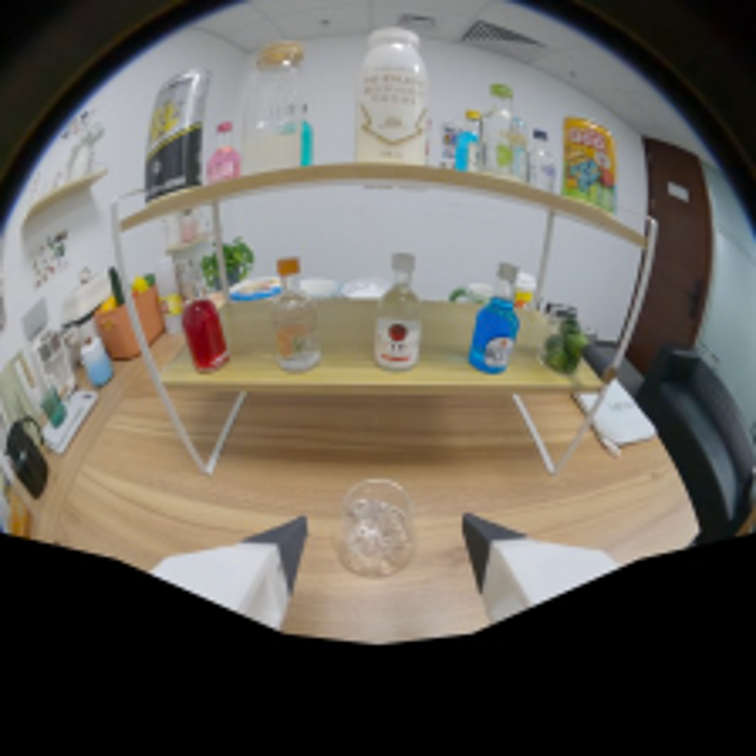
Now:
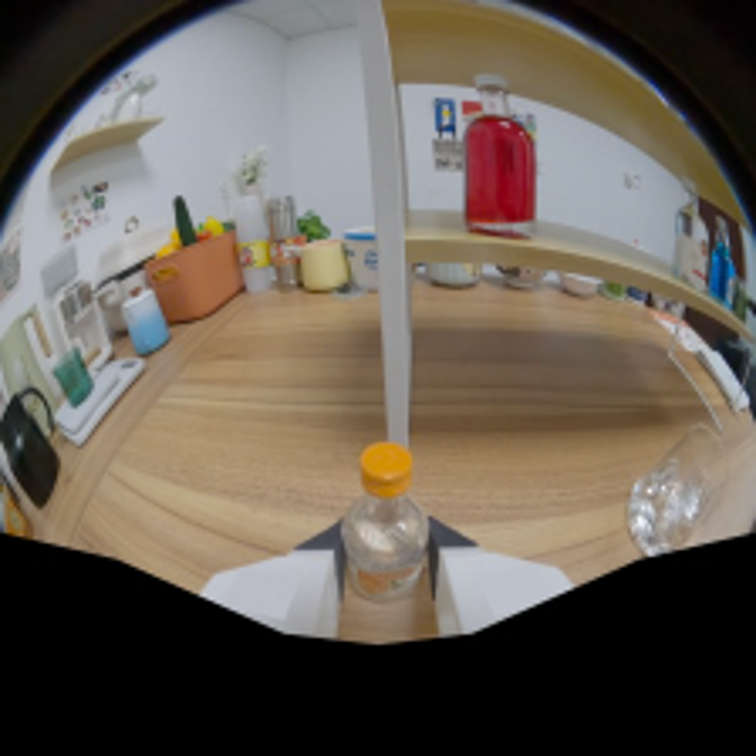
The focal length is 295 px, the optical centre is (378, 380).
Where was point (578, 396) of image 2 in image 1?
[347, 435]
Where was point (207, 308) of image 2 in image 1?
[138, 350]
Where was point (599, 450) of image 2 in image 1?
[336, 478]
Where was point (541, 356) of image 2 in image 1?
[338, 399]
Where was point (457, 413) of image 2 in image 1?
[251, 443]
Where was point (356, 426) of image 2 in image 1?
[197, 448]
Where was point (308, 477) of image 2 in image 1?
[170, 475]
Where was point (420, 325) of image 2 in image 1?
hidden
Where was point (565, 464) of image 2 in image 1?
[302, 484]
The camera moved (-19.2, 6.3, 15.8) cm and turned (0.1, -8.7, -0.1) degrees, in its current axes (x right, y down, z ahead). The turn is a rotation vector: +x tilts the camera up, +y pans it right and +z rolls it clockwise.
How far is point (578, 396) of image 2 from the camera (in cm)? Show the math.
Match in image 1: (347, 435)
Lens distortion: too large to triangulate
Depth ≈ 25.8 cm
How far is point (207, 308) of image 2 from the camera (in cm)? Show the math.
Match in image 1: (138, 350)
Lens distortion: too large to triangulate
Depth ≈ 49.8 cm
